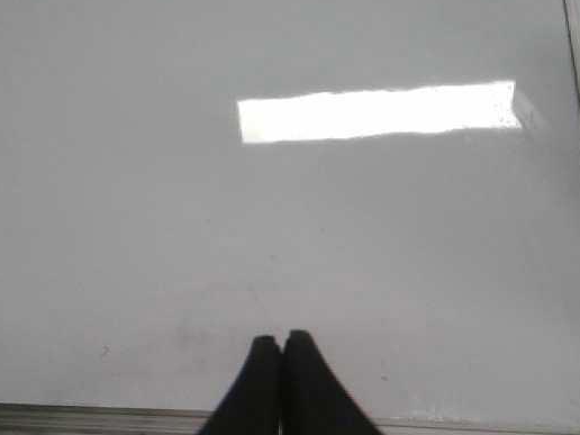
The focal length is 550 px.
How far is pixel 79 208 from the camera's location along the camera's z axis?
28.4 cm

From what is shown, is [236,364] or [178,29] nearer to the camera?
[236,364]

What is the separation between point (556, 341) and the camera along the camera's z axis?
0.24 m

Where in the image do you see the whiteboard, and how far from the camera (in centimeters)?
(260, 225), 27.1 centimeters

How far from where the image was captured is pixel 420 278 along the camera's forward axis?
0.834ft

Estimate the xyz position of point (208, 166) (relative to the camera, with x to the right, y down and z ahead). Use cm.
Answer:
(-4.2, -2.6, 28.3)

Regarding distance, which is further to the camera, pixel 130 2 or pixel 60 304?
pixel 130 2

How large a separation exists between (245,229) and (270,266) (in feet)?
0.07

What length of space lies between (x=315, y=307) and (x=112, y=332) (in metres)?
0.10

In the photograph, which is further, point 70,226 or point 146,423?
point 70,226

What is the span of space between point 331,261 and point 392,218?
36 mm

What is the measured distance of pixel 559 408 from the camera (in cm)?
23.1

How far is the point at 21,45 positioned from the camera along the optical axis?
316mm

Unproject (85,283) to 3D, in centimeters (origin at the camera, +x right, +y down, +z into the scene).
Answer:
(-10.1, 3.3, 27.2)

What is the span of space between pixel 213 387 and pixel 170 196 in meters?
0.10

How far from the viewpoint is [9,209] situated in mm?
289

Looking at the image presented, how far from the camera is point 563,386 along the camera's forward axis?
0.767 feet

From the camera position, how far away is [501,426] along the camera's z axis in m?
0.23
